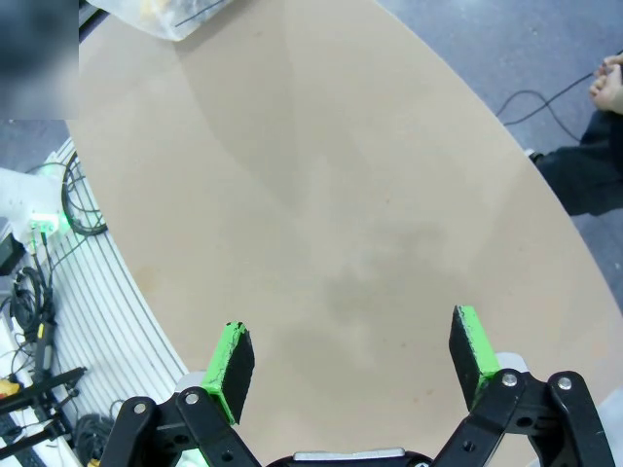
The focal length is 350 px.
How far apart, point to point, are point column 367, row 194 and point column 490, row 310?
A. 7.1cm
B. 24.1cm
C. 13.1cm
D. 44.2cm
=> B.
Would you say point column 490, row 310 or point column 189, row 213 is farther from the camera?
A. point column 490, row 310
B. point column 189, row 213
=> B.
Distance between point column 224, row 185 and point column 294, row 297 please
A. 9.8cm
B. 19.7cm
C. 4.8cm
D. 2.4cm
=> B.
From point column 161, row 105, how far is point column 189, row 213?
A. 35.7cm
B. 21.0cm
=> B.
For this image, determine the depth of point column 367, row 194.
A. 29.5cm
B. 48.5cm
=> B.
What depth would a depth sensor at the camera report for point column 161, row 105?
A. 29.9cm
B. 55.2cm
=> B.
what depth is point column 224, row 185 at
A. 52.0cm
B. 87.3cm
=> A.
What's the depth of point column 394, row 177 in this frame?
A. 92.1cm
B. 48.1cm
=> B.
